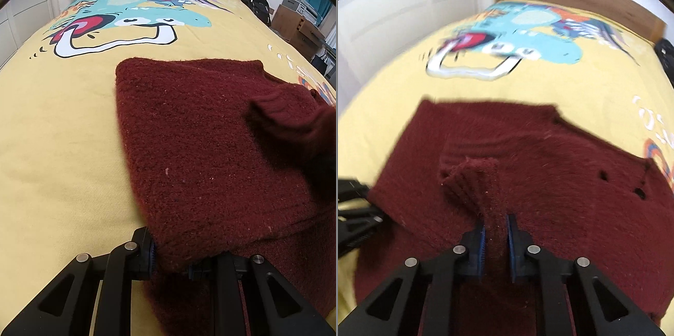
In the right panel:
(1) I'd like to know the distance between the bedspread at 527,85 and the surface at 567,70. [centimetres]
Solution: From the bedspread at 527,85 to the surface at 567,70 it is 12.3 centimetres.
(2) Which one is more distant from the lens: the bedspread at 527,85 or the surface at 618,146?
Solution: Out of the bedspread at 527,85 and the surface at 618,146, the one further from the camera is the bedspread at 527,85.
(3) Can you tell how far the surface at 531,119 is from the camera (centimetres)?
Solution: From the viewpoint of this photo, the surface at 531,119 is 18.6 centimetres away.
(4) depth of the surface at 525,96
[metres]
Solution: Along the camera's viewing axis, the surface at 525,96 is 0.232 metres out.
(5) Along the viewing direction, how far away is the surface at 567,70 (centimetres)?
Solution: The estimated depth of the surface at 567,70 from the camera is 28.3 centimetres.
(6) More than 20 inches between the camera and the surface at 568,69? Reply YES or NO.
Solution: NO
